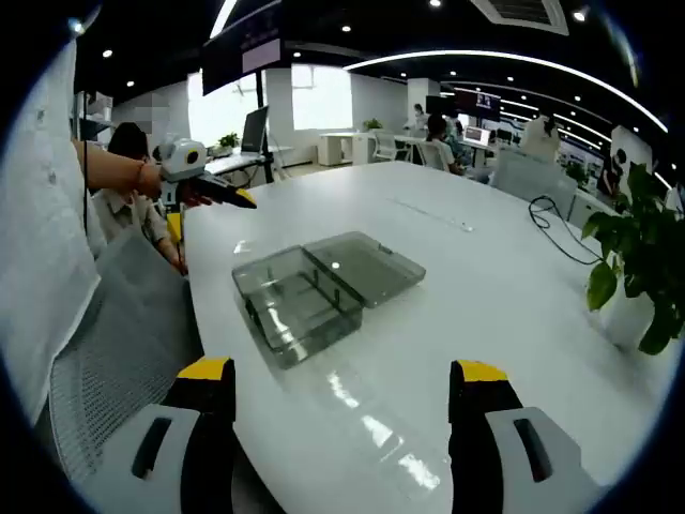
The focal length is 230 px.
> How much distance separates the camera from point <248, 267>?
30.5 cm
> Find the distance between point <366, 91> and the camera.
483.8 cm
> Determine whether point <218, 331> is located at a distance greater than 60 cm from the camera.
no
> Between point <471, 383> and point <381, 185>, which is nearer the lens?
point <471, 383>
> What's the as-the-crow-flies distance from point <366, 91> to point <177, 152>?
644.6 cm
